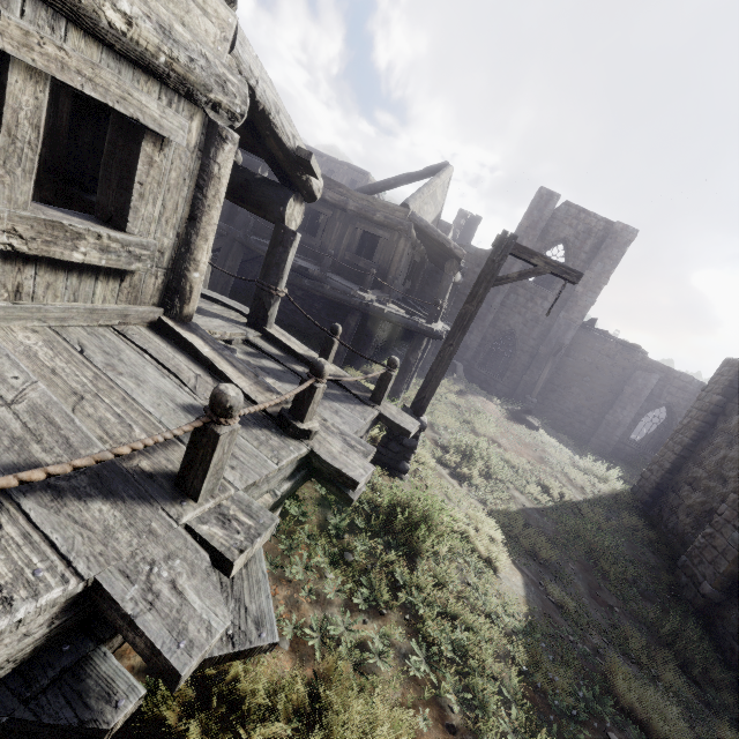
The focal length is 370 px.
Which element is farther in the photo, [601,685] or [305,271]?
[305,271]

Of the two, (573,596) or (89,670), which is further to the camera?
(573,596)

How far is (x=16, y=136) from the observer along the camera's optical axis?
244 centimetres

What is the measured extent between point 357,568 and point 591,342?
22722mm

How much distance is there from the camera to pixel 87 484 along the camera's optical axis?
6.62 ft

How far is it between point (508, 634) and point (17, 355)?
5.71 m

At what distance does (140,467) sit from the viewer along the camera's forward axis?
2.33 metres

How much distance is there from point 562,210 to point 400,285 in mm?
12900

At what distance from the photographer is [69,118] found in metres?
3.95

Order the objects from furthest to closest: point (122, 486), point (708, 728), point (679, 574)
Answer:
point (679, 574) → point (708, 728) → point (122, 486)

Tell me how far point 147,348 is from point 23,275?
1.06 meters

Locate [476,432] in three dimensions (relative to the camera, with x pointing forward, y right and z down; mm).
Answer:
(13594, 3929, 2315)

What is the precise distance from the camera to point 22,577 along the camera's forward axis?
4.94ft

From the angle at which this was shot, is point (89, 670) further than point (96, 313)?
No

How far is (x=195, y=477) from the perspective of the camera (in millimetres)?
2275

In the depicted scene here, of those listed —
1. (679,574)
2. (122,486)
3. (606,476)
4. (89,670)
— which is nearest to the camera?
(89,670)

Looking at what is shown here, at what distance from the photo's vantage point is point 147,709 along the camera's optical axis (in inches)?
101

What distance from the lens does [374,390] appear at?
5.81 metres

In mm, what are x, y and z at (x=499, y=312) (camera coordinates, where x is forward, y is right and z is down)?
(23016, 8091, -3560)

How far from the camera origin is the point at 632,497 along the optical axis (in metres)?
12.9

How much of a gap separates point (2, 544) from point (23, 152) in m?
2.53

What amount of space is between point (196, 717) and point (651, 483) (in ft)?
49.8

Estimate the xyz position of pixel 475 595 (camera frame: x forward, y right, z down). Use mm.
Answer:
(4684, 1339, 2861)
